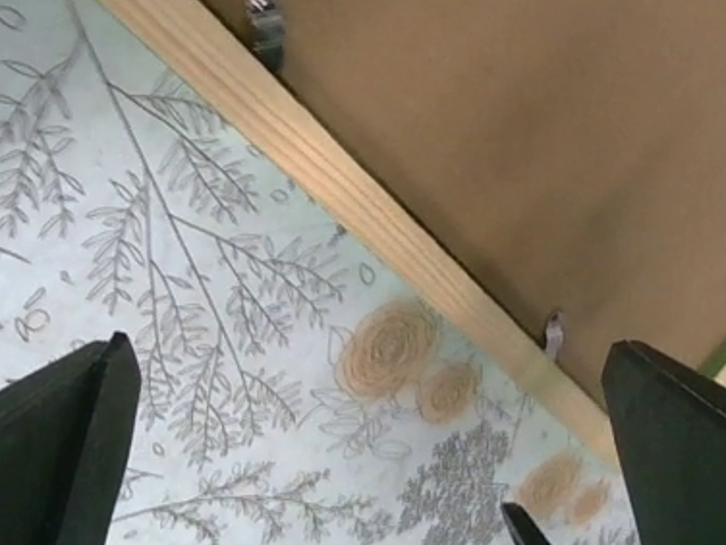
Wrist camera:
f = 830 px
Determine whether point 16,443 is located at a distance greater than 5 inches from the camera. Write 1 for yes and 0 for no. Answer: 0
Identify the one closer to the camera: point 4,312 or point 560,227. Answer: point 4,312
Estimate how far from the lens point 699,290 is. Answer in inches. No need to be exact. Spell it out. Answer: fourteen inches
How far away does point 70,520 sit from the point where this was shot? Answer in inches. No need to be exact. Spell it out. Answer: five inches
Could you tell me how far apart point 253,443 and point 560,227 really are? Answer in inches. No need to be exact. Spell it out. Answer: five inches
